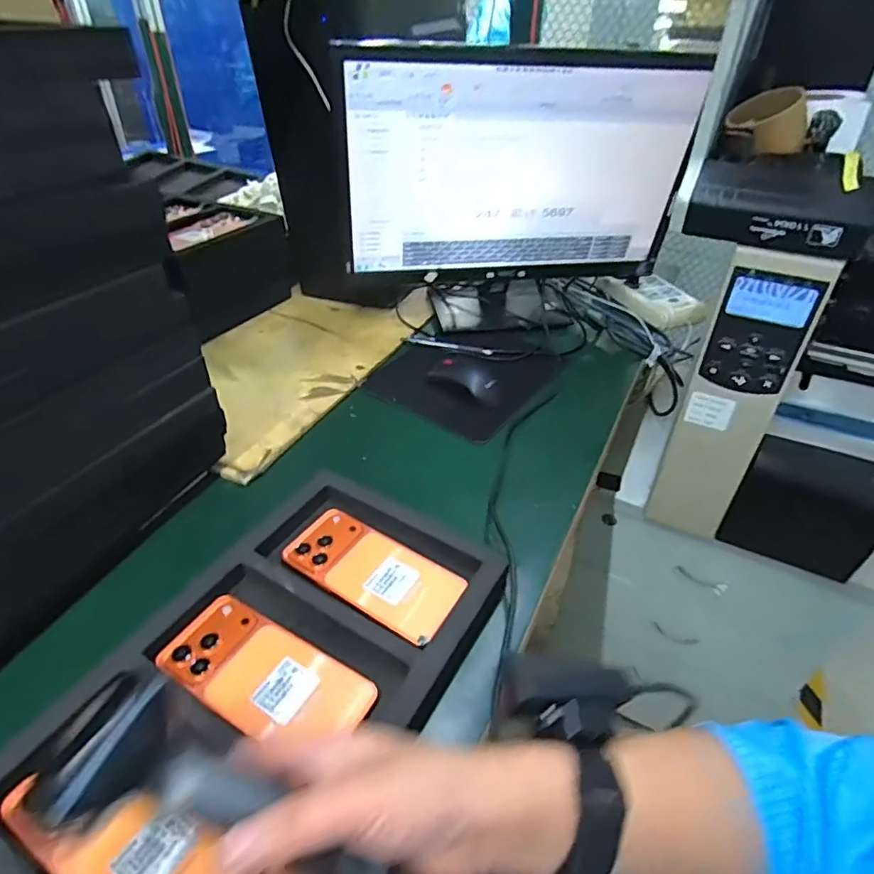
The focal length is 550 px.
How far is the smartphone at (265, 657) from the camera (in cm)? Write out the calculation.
Edge pixels: (187, 625), (355, 726)
Physical size parallel to the image plane ≈ 14.9 cm
Size in pixels = √((355 − 187)² + (726 − 625)²) = 196 px
Depth = focal length × physical size / size in pixels = 550 × 14.9 / 196 = 41.8 cm
